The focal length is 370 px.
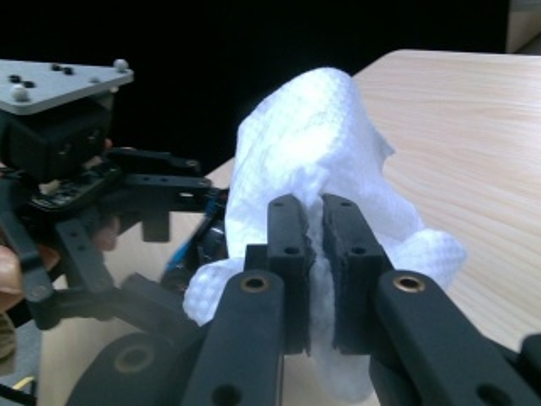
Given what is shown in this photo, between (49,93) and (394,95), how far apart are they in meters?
0.407

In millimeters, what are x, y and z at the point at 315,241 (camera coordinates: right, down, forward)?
(12, 10, 100)

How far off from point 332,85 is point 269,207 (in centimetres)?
5.9

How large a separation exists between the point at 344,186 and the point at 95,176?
14.0 centimetres

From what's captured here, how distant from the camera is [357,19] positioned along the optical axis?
34.86 inches

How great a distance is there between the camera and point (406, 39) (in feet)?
3.226

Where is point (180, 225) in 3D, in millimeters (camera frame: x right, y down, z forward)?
(-106, 27, 434)

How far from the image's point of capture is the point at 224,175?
49.3 cm

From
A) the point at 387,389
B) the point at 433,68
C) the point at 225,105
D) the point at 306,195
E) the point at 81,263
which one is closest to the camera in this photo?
the point at 387,389

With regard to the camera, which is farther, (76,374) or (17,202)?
(76,374)

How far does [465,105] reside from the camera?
38.3 centimetres

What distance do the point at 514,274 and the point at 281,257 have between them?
216mm

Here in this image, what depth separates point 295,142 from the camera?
0.416 ft

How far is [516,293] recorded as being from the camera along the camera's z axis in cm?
21.8

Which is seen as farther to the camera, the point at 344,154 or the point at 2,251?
the point at 2,251

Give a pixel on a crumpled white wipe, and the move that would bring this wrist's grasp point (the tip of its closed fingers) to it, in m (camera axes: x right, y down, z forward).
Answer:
(316, 144), offset (0.004, -0.025, 0.007)

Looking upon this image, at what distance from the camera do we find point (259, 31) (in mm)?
773

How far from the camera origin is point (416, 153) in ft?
1.172
